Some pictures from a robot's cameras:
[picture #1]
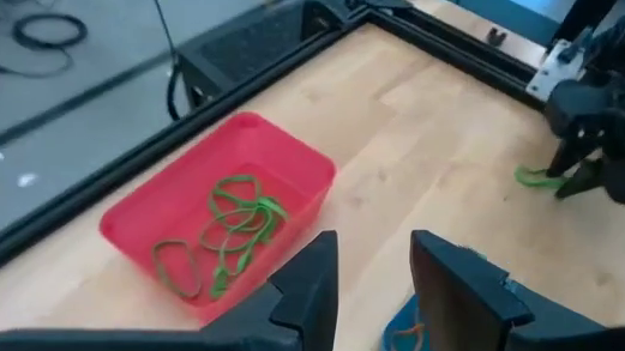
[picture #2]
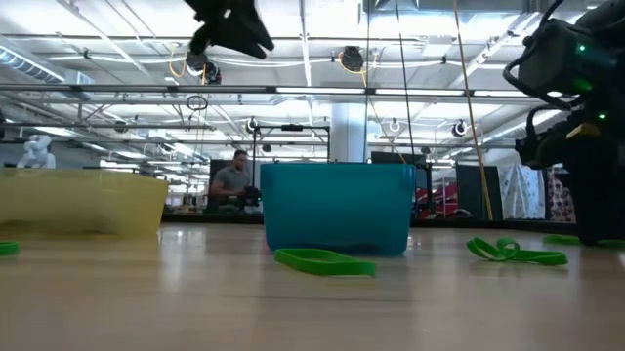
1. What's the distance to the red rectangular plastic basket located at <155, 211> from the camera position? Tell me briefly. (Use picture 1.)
Maybe 37 cm.
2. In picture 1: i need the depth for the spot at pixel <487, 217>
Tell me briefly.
The spot at pixel <487, 217> sits about 44 cm away.
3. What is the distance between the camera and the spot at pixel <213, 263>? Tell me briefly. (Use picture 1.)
Estimated at 38 cm.
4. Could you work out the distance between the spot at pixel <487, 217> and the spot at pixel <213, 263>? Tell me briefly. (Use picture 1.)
Around 31 cm.
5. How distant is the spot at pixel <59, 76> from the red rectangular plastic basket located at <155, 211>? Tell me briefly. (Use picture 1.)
I'd say 173 cm.
